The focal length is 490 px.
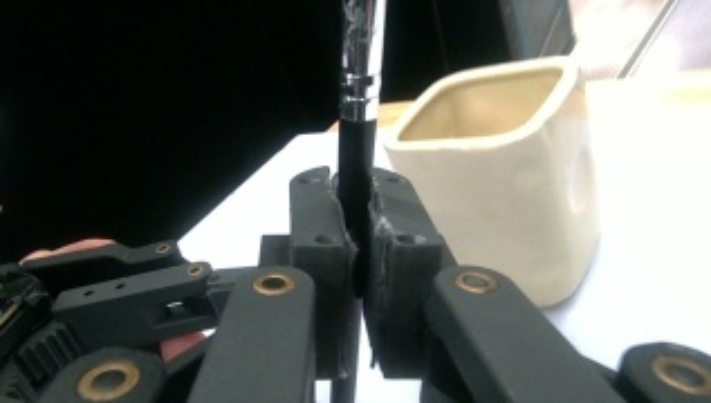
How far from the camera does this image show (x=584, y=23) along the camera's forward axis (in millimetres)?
2347

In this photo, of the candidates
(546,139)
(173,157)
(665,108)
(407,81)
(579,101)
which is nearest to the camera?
(546,139)

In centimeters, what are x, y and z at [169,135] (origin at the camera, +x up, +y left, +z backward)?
(13.9, 39.2, -100.0)

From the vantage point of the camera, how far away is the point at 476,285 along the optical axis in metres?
0.078

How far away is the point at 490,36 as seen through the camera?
1.471 metres

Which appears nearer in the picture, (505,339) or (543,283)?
(505,339)

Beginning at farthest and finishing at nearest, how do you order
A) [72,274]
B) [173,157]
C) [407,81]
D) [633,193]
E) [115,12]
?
[407,81], [173,157], [115,12], [633,193], [72,274]

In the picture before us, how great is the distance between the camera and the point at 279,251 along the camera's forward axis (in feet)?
0.300

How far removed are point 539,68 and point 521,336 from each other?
224 mm

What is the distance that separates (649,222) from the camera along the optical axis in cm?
29.3

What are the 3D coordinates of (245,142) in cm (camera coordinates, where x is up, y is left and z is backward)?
(13.6, 25.4, -111.0)

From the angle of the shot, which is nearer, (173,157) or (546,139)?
(546,139)

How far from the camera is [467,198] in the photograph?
0.235 metres

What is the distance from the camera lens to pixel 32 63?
0.822 metres

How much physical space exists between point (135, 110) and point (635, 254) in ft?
3.019

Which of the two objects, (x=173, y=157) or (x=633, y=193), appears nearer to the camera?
(x=633, y=193)

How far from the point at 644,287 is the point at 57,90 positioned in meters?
0.951

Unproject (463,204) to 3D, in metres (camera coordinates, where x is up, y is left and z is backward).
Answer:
(-0.002, -0.051, -0.239)

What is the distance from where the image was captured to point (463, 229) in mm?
250

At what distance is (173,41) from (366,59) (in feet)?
3.263

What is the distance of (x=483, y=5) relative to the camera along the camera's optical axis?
1.426 meters

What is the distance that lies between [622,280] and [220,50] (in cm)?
94.7

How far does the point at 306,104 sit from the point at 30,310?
1.090 m
